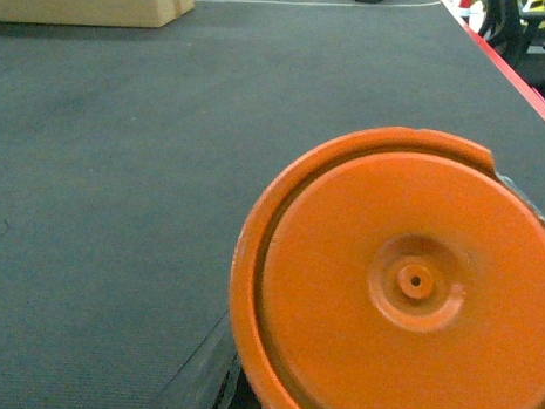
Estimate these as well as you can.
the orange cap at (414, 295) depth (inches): 2.5
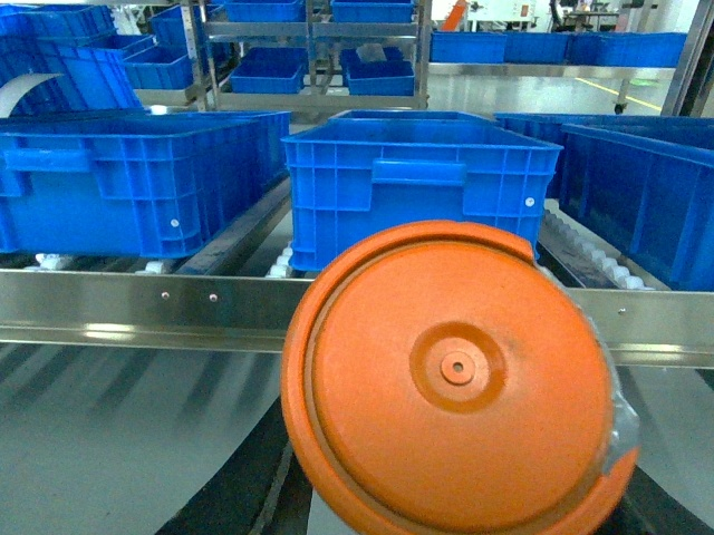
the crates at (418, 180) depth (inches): 19.5
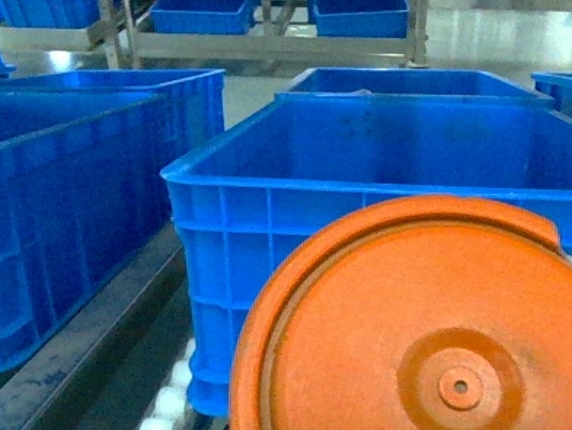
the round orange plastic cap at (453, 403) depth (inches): 2.4
